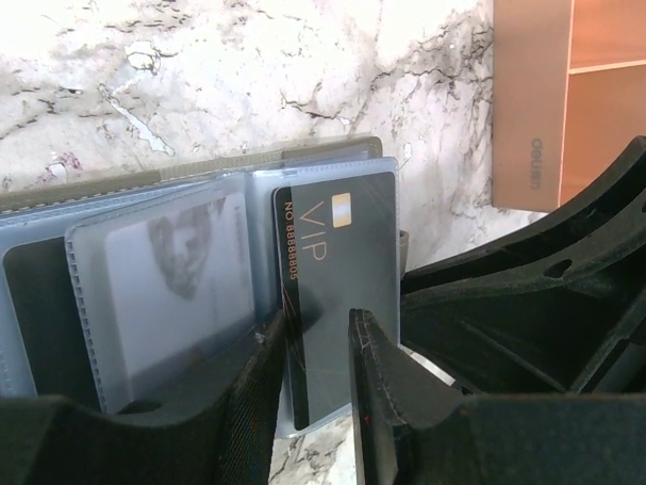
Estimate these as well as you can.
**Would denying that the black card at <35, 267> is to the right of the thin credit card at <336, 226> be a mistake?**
no

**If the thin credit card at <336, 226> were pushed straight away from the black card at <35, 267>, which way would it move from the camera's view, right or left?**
right

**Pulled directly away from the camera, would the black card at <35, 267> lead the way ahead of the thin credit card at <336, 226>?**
no

